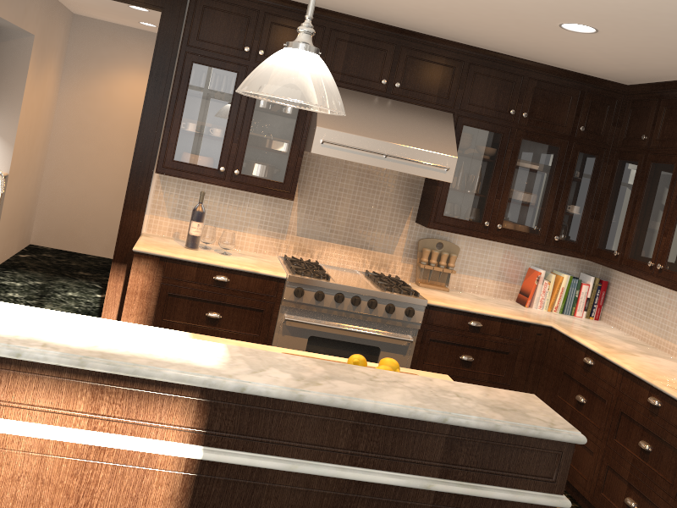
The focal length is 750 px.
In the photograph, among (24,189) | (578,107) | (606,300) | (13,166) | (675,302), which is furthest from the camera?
(24,189)

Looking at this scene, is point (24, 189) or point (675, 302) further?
point (24, 189)

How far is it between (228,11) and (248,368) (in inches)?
127

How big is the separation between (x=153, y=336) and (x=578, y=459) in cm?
322

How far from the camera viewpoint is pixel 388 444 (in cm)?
201

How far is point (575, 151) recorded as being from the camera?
5.17 m

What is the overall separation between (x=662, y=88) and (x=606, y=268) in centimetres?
144

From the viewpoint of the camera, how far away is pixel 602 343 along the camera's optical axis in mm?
4638

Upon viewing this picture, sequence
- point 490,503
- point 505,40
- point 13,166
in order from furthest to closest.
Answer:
point 13,166 > point 505,40 > point 490,503

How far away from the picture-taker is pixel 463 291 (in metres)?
5.52

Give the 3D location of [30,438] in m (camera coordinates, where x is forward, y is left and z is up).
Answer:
(1.84, 0.75, -0.45)

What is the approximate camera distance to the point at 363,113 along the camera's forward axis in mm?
4719

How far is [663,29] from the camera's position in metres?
3.45

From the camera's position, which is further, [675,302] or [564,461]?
[675,302]

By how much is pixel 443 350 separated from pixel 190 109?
7.37ft

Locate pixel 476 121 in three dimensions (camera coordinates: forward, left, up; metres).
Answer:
(5.01, -0.93, 0.90)

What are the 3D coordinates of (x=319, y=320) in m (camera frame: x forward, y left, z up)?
(4.71, 0.12, -0.41)

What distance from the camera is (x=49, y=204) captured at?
8277 mm

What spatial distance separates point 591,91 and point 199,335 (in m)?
3.50

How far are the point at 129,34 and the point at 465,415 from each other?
7.23 meters

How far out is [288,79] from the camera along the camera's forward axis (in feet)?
6.40

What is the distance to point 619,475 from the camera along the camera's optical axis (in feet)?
13.4

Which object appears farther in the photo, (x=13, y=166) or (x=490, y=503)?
(x=13, y=166)
